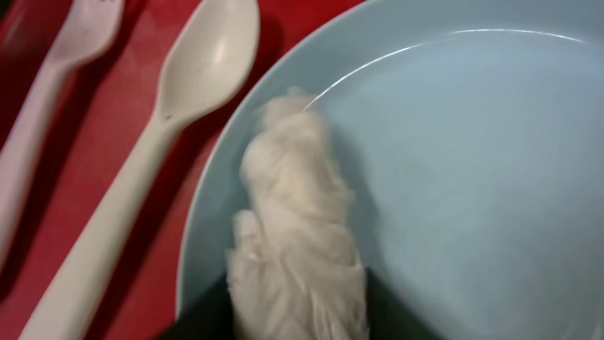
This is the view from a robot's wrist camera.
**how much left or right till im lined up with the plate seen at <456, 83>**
5.4 centimetres to the right, roughly.

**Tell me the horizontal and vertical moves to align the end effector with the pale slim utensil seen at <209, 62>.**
Translate 3.4 centimetres to the left and 6.0 centimetres up.

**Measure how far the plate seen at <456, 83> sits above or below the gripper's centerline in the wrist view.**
Jog 5.4 centimetres up.

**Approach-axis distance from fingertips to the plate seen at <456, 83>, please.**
I'd say 3.5 centimetres.

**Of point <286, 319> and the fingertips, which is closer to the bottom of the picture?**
Point <286, 319> is nearer the bottom of the picture than the fingertips.

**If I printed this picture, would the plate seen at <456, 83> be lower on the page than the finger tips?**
No.

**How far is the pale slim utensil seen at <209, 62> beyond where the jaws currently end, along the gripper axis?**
It's 4.9 centimetres.

